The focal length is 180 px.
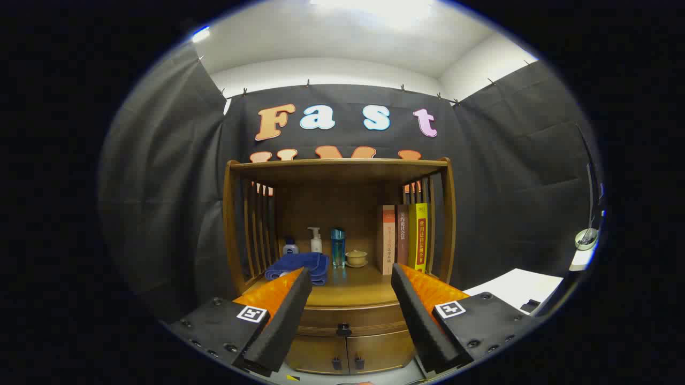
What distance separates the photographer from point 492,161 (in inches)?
40.38

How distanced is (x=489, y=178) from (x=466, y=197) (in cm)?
29.7

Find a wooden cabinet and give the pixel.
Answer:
(342,224)

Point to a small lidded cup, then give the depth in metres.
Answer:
[357,258], 0.654 metres

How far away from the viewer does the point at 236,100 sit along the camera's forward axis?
102.3 cm

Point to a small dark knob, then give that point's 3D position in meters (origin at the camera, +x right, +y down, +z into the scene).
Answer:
[343, 329], at (-0.012, 0.444, 0.379)

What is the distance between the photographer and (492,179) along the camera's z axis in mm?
1034

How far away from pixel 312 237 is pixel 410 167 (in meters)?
0.526

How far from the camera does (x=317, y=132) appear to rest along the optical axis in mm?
1067

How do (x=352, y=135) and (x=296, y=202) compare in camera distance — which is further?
(x=352, y=135)

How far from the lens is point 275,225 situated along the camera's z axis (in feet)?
2.366

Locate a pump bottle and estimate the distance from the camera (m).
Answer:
[315, 239], 0.707 m

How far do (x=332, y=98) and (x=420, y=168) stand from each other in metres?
1.075

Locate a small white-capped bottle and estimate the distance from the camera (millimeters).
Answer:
(289, 247), 690 millimeters

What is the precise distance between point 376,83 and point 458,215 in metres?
1.476

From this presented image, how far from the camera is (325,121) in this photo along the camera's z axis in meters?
1.083

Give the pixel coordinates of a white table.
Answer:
(517, 286)

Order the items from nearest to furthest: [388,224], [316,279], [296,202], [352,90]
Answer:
[316,279], [388,224], [296,202], [352,90]

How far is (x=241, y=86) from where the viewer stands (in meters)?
1.084

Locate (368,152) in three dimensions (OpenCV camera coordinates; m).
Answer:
(0.135, -0.350, 1.082)

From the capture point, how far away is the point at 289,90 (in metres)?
1.091

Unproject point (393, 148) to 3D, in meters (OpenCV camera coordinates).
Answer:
(0.313, -0.395, 1.114)

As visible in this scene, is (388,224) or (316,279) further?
(388,224)
